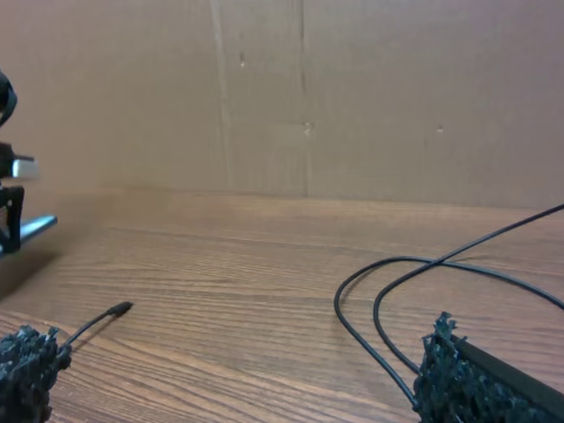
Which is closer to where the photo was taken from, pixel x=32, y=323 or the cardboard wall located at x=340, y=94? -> Pixel x=32, y=323
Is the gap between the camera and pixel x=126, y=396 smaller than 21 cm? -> No
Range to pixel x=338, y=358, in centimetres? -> About 33.9 cm
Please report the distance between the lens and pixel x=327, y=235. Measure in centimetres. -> About 53.9 cm
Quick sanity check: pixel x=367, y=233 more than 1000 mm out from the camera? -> No
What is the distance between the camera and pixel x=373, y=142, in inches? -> About 23.6 in
